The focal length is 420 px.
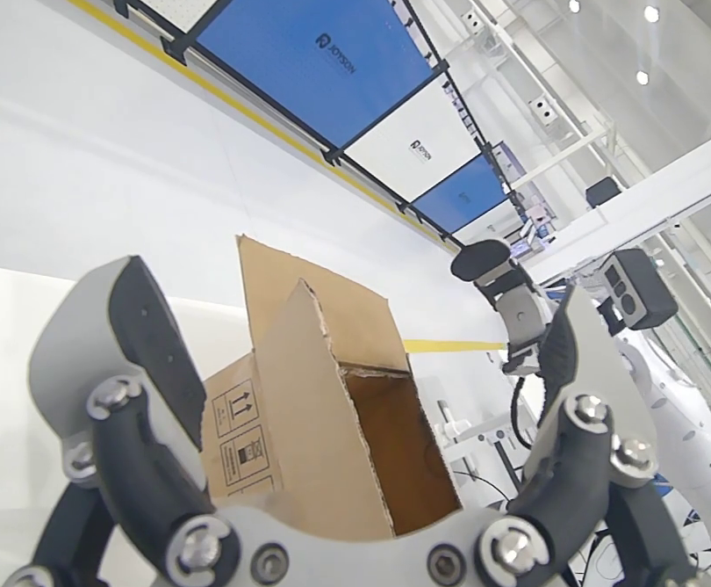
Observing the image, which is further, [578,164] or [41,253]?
[578,164]

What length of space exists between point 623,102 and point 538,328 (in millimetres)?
8672

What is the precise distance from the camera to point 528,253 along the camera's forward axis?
6.816 m

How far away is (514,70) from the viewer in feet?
23.239

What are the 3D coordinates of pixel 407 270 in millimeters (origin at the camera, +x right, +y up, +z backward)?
(444, 197, -3517)

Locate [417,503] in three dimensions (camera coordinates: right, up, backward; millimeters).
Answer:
(77, -259, -527)

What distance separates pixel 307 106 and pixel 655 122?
6945 mm

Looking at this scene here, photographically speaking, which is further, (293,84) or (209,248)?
(293,84)

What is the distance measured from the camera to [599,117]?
711.3 centimetres

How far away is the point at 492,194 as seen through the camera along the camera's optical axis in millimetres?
4800

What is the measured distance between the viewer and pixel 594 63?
7.136 meters

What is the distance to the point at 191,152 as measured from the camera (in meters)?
1.787

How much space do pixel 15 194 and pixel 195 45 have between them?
147.8 centimetres

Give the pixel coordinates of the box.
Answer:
(313, 410)

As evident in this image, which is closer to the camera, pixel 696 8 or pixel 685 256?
pixel 696 8

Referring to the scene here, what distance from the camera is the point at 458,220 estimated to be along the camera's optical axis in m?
5.046

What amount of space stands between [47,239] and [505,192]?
185.79 inches

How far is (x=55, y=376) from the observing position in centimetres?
8.8
